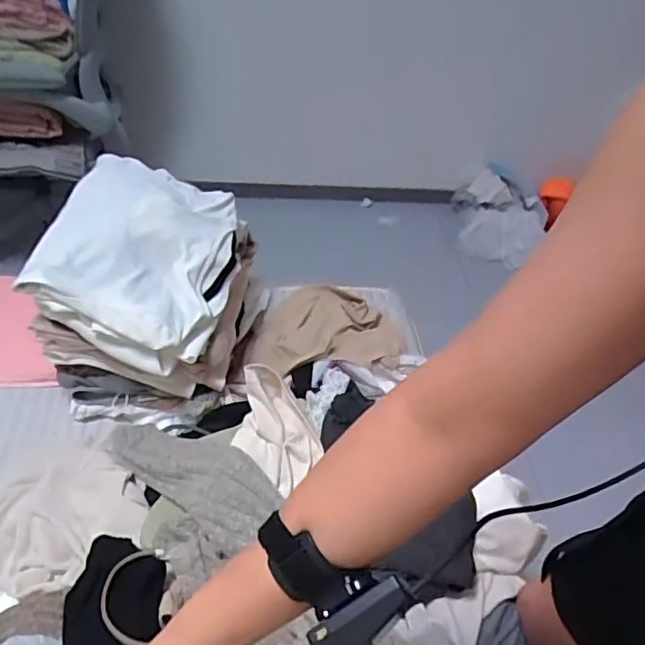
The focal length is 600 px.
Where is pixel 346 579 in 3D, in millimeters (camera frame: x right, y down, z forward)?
(15, 164, 377)

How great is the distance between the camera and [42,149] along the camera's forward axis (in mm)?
1427

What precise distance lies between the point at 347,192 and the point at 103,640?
177.2 cm

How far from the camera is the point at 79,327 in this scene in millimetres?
833

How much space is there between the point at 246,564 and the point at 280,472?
1.150 ft

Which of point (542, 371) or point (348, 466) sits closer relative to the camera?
point (542, 371)

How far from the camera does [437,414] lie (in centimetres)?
35.0

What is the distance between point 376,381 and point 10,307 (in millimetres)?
661

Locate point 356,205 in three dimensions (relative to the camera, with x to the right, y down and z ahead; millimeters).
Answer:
(126, -436, 2227)

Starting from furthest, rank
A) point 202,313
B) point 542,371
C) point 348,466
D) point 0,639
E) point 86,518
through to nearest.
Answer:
point 202,313 > point 86,518 > point 0,639 > point 348,466 > point 542,371

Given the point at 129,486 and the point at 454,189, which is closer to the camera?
the point at 129,486

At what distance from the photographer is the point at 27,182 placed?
1.66m

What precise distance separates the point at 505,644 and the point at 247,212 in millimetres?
1740

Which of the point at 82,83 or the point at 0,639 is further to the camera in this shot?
the point at 82,83

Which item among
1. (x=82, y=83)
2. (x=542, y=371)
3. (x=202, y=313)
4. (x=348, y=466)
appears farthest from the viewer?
(x=82, y=83)

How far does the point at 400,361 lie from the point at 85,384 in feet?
1.71

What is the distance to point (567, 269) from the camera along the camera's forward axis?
27.8cm

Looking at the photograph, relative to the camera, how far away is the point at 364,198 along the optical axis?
7.182 ft

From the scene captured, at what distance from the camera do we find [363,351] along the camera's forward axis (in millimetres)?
1047

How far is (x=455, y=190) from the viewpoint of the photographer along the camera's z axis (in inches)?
88.33

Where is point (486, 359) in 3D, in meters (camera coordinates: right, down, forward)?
(0.091, 0.021, 0.332)

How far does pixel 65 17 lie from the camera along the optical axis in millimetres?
1319

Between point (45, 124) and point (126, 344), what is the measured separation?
85.8 cm
